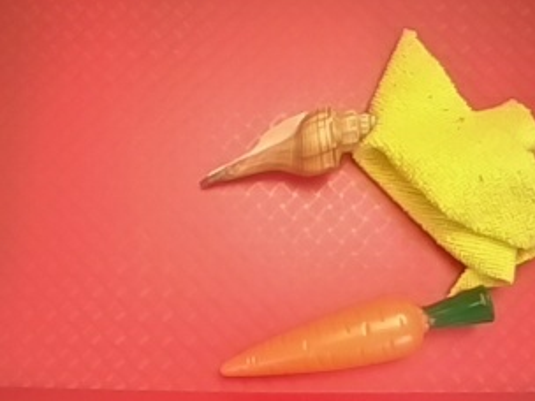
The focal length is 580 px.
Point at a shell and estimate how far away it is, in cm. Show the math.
Location: (296, 146)
Endpoints: (281, 121), (289, 175)
Size in pixels = √((289 − 281)² + (175 − 121)²) = 55 px
True size ≈ 2.6 cm
Depth = focal length × true size ÷ size in pixels = 580 × 2.6 ÷ 55 = 27.4 cm
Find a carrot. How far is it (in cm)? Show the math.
Location: (345, 336)
Endpoints: (224, 362), (494, 311)
Size in pixels = √((494 − 224)² + (362 − 311)²) = 275 px
True size ≈ 12.6 cm
Depth = focal length × true size ÷ size in pixels = 580 × 12.6 ÷ 275 = 26.6 cm
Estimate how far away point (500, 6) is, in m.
0.305
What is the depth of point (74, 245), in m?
0.288
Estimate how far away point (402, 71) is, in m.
0.277
